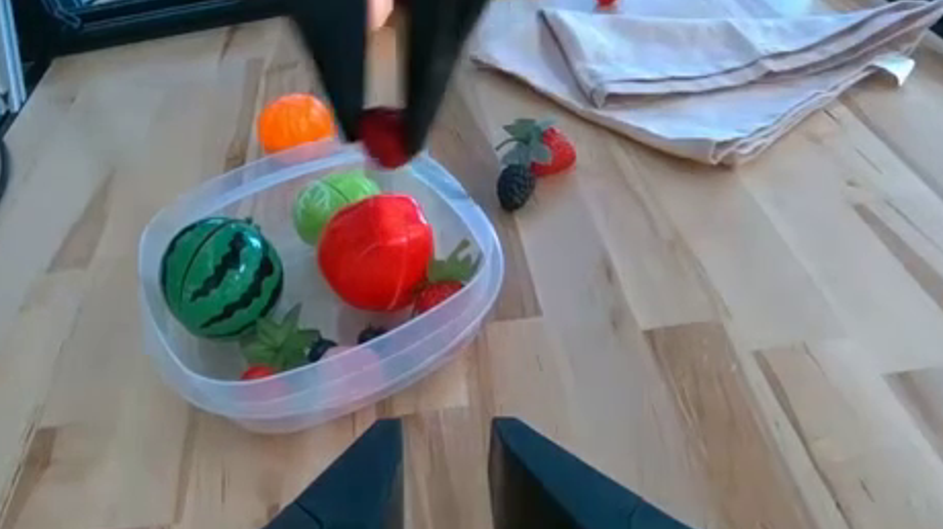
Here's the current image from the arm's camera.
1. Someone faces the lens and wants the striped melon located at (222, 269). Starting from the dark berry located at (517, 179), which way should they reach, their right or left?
Right.
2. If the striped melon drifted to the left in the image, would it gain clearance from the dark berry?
Yes.
